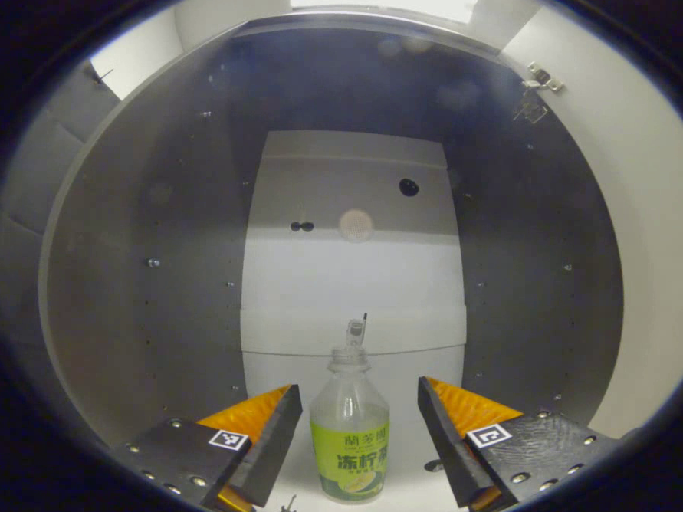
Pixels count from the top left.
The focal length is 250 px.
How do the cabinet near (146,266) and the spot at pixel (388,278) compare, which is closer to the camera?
The cabinet near (146,266) and the spot at pixel (388,278) differ in depth, and the closer of them is the cabinet near (146,266).
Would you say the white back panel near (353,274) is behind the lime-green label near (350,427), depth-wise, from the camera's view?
yes
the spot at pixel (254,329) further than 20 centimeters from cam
yes
